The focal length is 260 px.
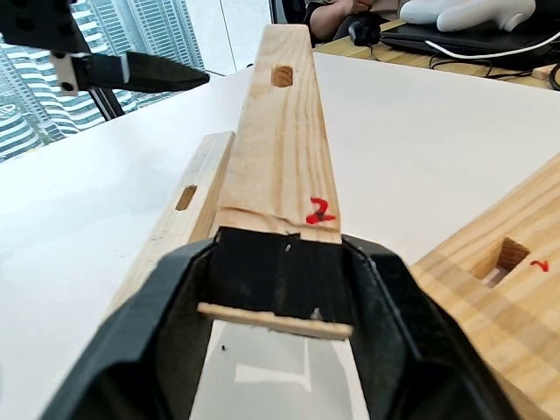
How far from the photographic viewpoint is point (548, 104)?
10.87 inches

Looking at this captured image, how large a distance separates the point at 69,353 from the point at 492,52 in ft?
1.930

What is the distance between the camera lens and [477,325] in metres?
0.112

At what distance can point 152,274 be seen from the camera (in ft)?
0.227

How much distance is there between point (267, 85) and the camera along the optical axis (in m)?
0.146

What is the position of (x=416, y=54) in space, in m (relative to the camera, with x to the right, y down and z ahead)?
(0.239, -0.300, 0.466)

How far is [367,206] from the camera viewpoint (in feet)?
0.669

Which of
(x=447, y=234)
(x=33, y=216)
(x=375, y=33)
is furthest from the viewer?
(x=375, y=33)

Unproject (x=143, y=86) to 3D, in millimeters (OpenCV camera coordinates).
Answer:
(-83, -86, 164)

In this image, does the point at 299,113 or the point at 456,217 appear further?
the point at 456,217

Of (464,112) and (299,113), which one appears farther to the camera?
(464,112)

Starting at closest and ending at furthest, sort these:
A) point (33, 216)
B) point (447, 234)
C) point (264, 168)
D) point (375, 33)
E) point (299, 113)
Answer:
1. point (264, 168)
2. point (299, 113)
3. point (447, 234)
4. point (33, 216)
5. point (375, 33)

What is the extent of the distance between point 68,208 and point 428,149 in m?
0.351

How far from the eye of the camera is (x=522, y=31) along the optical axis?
405 millimetres

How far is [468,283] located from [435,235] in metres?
0.057

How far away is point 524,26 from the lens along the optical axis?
41.0 cm

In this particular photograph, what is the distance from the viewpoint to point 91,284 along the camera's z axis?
0.190 metres

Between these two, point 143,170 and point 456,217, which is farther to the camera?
point 143,170

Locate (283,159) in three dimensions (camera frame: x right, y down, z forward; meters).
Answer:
(0.001, -0.027, 0.109)

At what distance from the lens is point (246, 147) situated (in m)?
0.114

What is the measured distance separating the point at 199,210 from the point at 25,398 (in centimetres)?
14.4

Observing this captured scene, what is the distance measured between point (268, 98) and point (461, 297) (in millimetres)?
134

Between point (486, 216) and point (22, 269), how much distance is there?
0.330 meters
